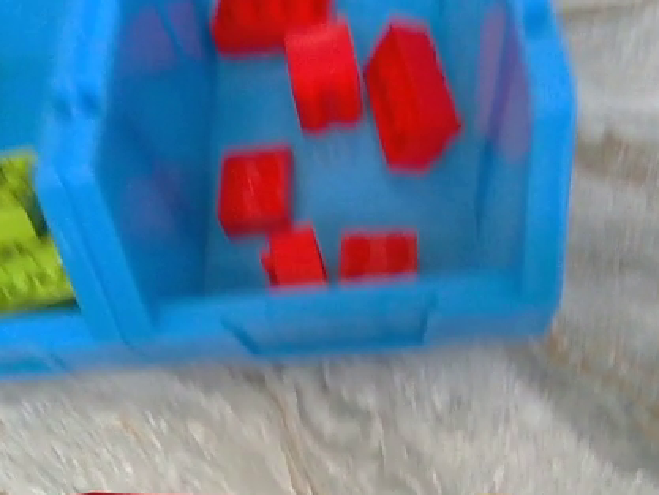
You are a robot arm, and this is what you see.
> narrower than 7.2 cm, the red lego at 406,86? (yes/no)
Yes
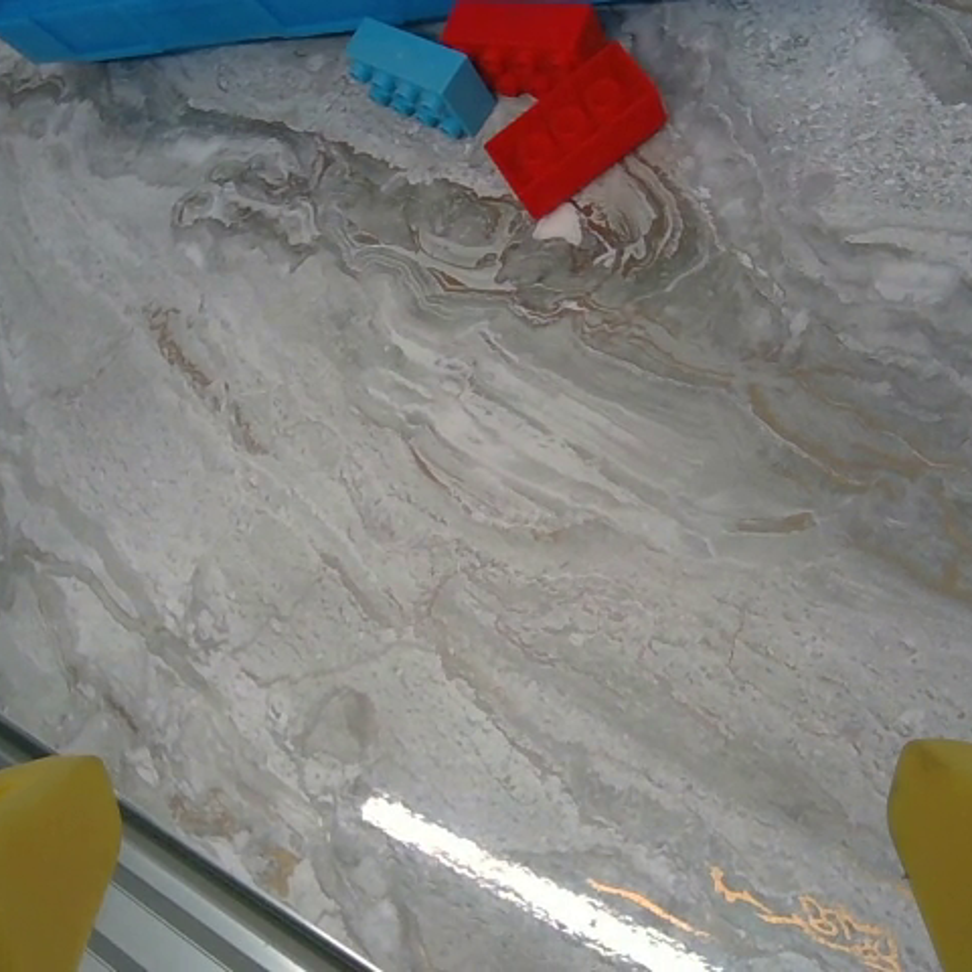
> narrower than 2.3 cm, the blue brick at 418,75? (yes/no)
No
